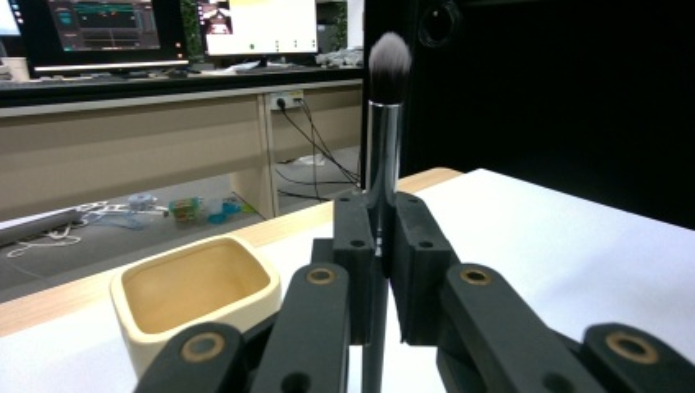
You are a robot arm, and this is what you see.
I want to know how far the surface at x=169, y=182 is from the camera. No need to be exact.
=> 1.5 meters.
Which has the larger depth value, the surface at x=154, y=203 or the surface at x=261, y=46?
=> The surface at x=154, y=203.
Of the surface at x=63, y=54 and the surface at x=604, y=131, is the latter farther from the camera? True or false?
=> False.
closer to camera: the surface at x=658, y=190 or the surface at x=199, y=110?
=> The surface at x=658, y=190.
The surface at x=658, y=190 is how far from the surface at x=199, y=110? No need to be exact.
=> 1.6 meters.
